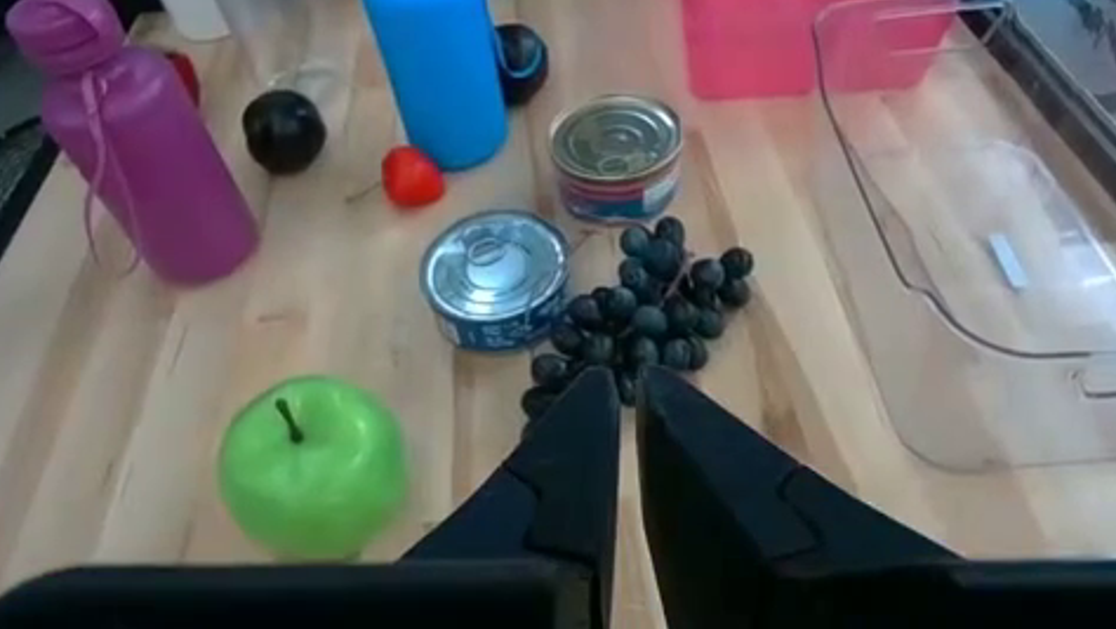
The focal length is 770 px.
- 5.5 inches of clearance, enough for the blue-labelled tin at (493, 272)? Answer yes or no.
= Yes.
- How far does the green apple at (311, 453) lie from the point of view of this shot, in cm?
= 32.4
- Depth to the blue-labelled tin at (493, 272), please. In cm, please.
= 42.9
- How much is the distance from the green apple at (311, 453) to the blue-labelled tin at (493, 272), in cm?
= 14.7
